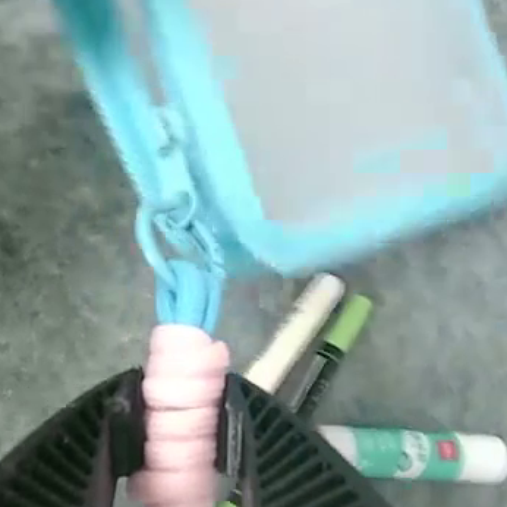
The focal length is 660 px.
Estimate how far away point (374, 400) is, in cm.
27.9
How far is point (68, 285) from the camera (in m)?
0.254
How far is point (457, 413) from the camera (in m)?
0.288
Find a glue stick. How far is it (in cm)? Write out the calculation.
Position in the image: (409, 454)
Endpoints: (413, 478), (416, 432)
Size in pixels = √((416 − 413)² + (478 − 432)²) = 46 px
Actual size ≈ 1.9 cm
Distance = focal length × actual size / size in pixels = 660 × 1.9 / 46 = 27.3 cm
